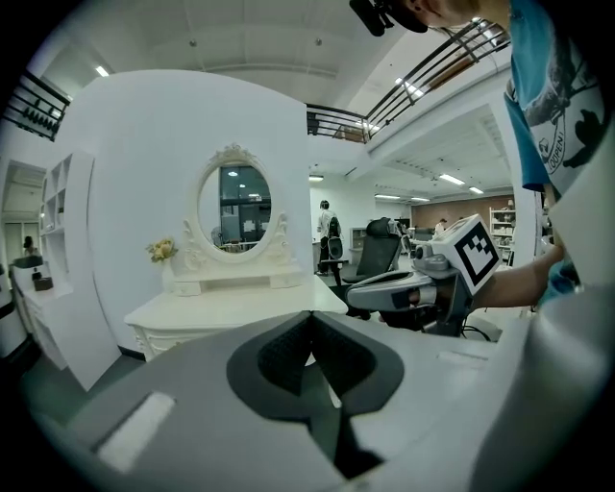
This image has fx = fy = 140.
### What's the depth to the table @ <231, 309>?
around 20.7 inches

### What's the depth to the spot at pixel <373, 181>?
around 159.6 inches

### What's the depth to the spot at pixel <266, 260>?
around 32.5 inches

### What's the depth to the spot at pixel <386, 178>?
around 146.9 inches

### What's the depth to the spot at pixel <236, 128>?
around 27.7 inches

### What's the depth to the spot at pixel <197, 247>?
around 28.1 inches

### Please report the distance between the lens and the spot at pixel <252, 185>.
around 31.4 inches

